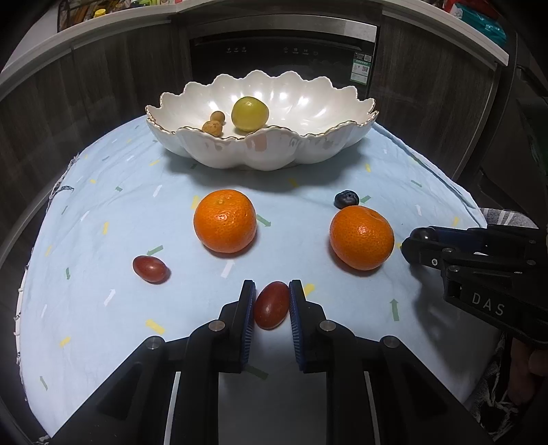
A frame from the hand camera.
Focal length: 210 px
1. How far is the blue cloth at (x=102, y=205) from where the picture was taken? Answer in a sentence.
The distance between the lens and the blue cloth at (x=102, y=205) is 6.9 inches.
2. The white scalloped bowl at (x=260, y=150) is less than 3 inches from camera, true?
No.
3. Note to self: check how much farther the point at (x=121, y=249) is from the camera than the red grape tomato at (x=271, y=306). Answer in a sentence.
With the red grape tomato at (x=271, y=306) set to zero depth, the point at (x=121, y=249) sits at 1.4 inches.
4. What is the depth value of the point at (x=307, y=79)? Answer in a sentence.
From the viewpoint of this photo, the point at (x=307, y=79) is 17.7 inches away.
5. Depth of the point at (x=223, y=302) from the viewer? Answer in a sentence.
The estimated depth of the point at (x=223, y=302) from the camera is 4.9 inches.
